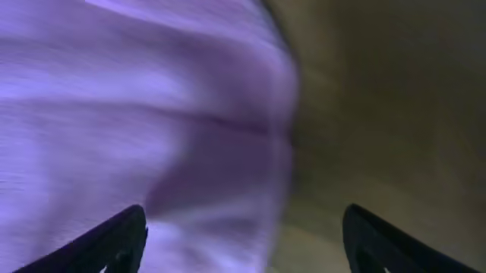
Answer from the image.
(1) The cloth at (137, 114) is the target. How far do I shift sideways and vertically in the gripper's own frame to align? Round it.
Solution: Left 5cm; up 3cm.
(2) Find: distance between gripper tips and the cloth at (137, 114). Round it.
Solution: About 7cm.
